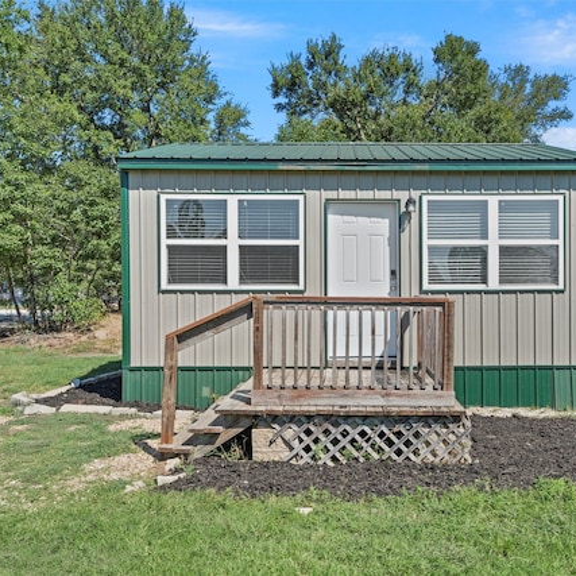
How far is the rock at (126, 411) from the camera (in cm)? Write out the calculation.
Edge pixels: (111, 411), (138, 411)
Physical span ≈ 27.3 cm
Span in the image = 138 − 111 = 27 px
Focal length ≈ 570 px
Distance = focal length × physical span ÷ span in the image = 570 × 27.3 ÷ 27 = 576.3 cm
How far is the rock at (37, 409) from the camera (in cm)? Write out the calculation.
Edge pixels: (22, 409), (57, 409)
Physical span ≈ 35.8 cm
Span in the image = 57 − 22 = 35 px
Distance = focal length × physical span ÷ span in the image = 570 × 35.8 ÷ 35 = 583.0 cm
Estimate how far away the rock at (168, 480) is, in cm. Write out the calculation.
Edge pixels: (155, 480), (185, 476)
Physical span ≈ 20.4 cm
Span in the image = √((185 − 155)² + (480 − 476)²) = 30 px
Distance = focal length × physical span ÷ span in the image = 570 × 20.4 ÷ 30 = 387.6 cm
